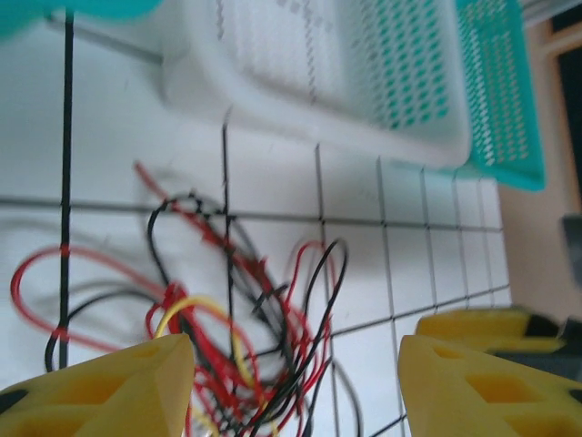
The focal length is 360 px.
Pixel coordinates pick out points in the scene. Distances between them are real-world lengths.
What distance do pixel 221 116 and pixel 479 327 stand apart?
0.209 metres

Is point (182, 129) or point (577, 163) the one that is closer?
point (182, 129)

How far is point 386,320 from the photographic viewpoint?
369 mm

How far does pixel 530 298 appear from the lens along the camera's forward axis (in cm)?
68.1

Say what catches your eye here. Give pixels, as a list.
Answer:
- cables [245, 300]

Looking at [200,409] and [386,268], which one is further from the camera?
[386,268]

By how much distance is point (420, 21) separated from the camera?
323 mm

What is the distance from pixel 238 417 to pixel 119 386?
0.191 metres

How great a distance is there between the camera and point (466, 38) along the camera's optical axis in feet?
1.783

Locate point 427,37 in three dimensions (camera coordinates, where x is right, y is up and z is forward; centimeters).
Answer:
(12.4, 16.3, 31.8)

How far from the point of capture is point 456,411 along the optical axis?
6.4cm

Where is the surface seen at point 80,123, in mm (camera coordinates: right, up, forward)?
(-115, 53, 196)

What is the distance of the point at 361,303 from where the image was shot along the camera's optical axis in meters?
0.345

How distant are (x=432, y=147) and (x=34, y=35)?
24.8cm

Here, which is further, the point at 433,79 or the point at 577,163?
the point at 577,163

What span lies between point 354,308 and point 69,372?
0.956 feet

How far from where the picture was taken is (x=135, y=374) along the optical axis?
0.228ft

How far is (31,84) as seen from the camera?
0.183 metres
